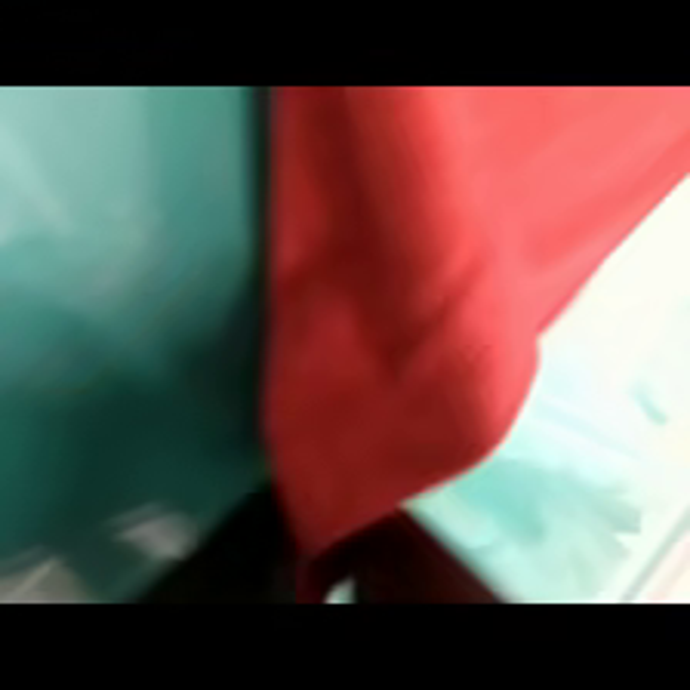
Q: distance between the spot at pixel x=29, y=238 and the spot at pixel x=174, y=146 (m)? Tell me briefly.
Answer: Just about 0.029 meters.
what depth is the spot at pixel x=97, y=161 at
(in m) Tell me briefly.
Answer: 0.120 meters, roughly.
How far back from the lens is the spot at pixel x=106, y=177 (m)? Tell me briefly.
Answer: That's 0.122 meters.
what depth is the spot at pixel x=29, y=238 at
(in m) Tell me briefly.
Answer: 0.119 meters, roughly.
